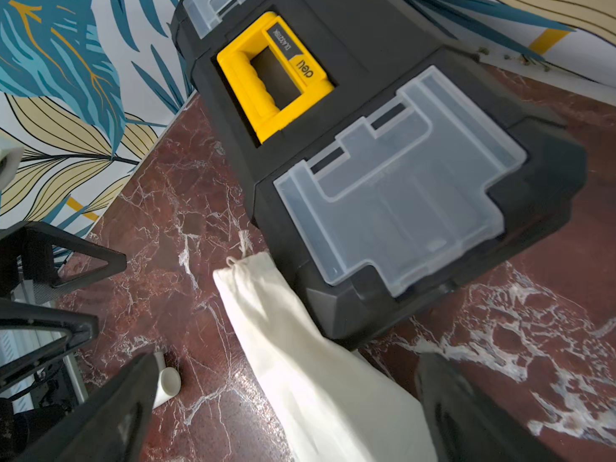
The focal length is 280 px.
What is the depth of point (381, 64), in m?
0.203
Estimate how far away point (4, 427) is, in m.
0.348
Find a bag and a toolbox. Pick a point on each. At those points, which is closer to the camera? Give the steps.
Bag: pixel (309, 373), depth ≈ 16.5 cm
Toolbox: pixel (369, 68), depth ≈ 20.6 cm
Compare the depths: 16.5 < 20.6
Closer: bag
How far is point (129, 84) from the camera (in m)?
0.541
